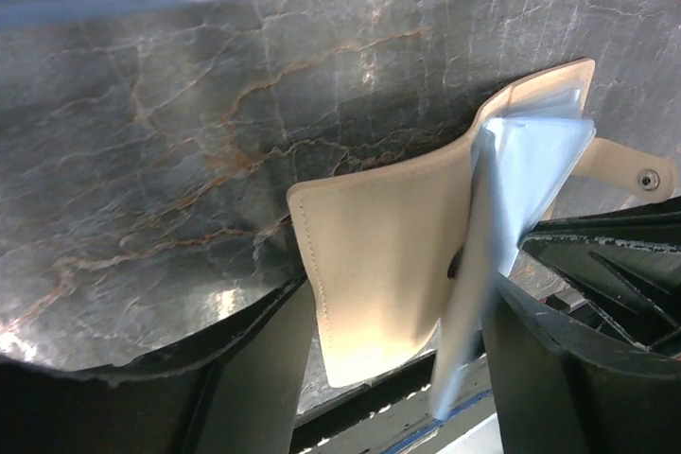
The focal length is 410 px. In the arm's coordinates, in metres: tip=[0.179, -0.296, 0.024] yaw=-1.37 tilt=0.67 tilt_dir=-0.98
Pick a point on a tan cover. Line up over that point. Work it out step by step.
Tan cover: at (382, 255)
Going straight down, the gripper lands at: (384, 269)
Error right in the picture ≈ -0.001 m
Error up in the picture ≈ 0.007 m
Picture right, in the arm's axes = (cos(yaw), sin(yaw)) = (cos(-1.37), sin(-1.37)) = (0.199, -0.980)
Picture up, in the arm's axes = (-sin(yaw), cos(yaw)) = (0.980, 0.199)
Move = error right × picture right + error up × picture up = -0.001 × (0.199, -0.980) + 0.007 × (0.980, 0.199) = (0.007, 0.002) m
New position = tip + move = (0.179, -0.296) + (0.007, 0.002) = (0.186, -0.294) m
Distance to move = √(0.007² + 0.002²) = 0.007 m
Already lined up (within 0.02 m)? 0.007 < 0.02, so yes
